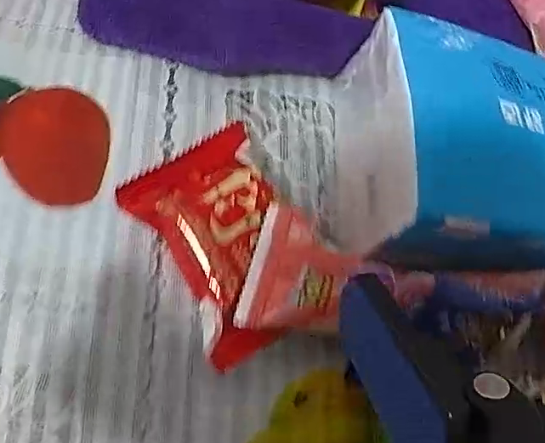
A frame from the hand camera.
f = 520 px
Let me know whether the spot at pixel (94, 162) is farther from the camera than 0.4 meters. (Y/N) N
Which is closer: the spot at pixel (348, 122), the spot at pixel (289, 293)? spot at pixel (289, 293)
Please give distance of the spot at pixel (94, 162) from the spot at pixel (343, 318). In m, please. 0.111
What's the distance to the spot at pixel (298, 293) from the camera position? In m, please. 0.159
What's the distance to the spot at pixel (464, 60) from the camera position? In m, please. 0.174
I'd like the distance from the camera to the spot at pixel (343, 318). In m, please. 0.120
